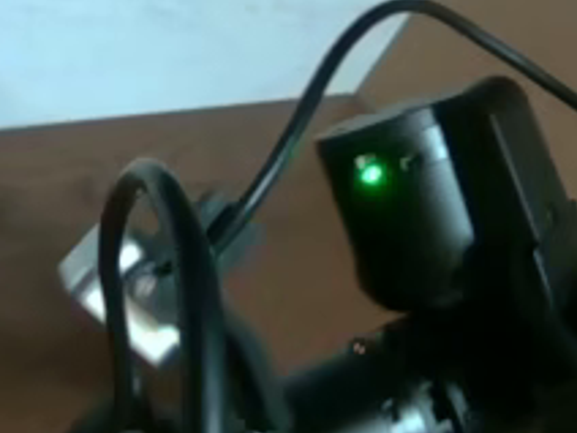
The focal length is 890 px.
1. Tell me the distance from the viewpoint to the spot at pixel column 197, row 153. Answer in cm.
That's 85.9 cm.
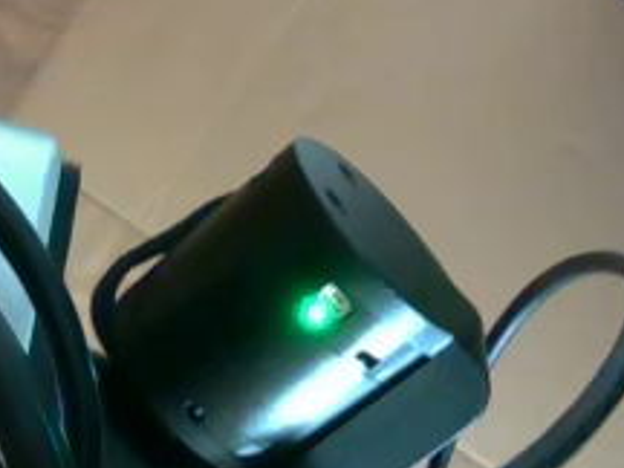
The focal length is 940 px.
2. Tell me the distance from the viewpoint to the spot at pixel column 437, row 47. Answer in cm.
That's 90.4 cm.
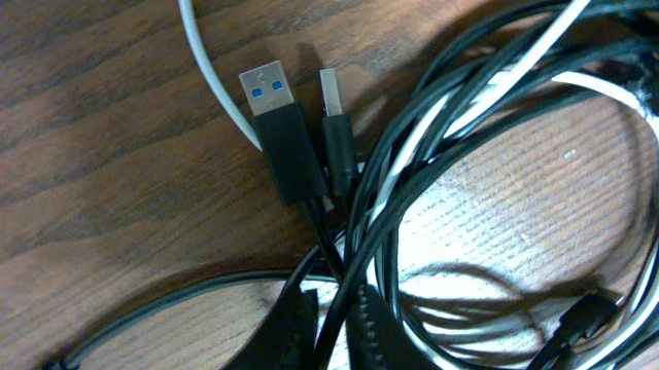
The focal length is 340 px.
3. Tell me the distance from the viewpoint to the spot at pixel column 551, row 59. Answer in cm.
That's 10.2 cm.
